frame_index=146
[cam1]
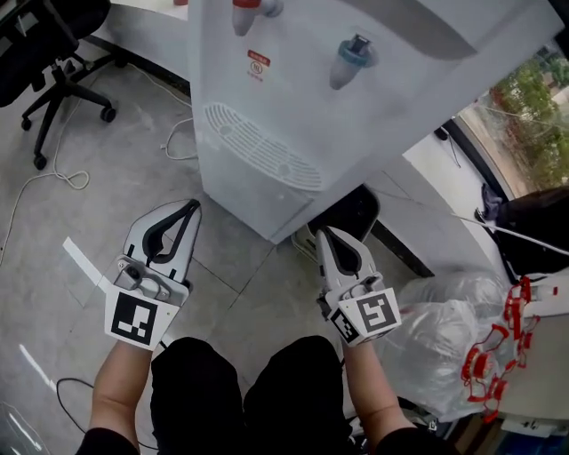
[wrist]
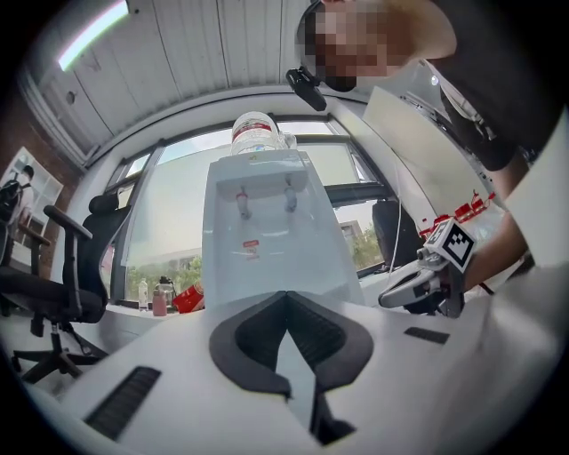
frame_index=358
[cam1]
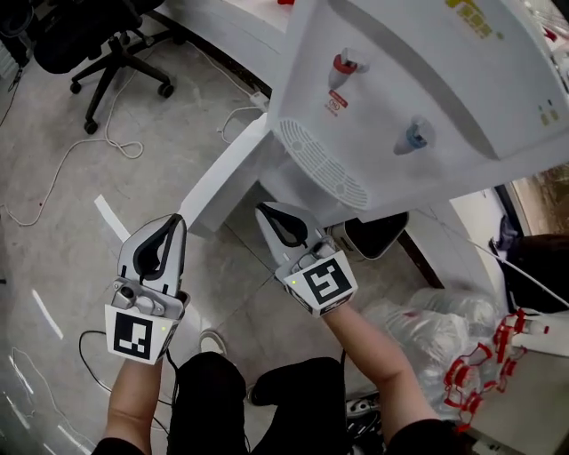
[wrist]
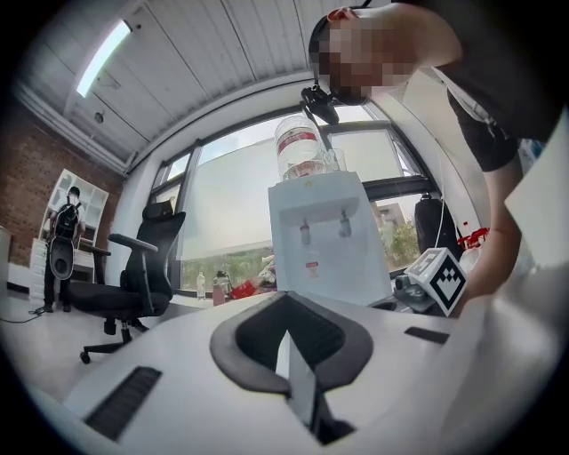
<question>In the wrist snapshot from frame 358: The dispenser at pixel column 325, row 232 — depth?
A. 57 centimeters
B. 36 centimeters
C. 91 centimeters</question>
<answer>B. 36 centimeters</answer>
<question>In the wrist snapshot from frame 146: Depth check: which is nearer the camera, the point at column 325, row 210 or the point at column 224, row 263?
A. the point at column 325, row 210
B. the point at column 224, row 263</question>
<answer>B. the point at column 224, row 263</answer>
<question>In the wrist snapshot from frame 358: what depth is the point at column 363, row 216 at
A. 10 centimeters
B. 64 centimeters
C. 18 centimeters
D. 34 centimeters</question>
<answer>D. 34 centimeters</answer>
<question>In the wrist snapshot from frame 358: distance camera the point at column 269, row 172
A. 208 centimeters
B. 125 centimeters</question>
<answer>B. 125 centimeters</answer>
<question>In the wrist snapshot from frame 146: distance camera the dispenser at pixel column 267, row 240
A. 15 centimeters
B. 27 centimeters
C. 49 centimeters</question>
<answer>B. 27 centimeters</answer>
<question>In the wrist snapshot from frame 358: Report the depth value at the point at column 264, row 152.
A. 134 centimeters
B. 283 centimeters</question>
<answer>A. 134 centimeters</answer>
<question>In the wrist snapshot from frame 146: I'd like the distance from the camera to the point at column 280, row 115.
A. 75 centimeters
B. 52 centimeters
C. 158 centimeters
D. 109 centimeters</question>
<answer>C. 158 centimeters</answer>
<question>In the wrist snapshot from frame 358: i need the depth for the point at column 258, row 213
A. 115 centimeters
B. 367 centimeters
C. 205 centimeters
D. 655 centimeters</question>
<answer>A. 115 centimeters</answer>
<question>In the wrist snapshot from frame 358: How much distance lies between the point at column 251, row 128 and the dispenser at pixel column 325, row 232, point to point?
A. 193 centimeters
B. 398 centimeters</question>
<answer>A. 193 centimeters</answer>
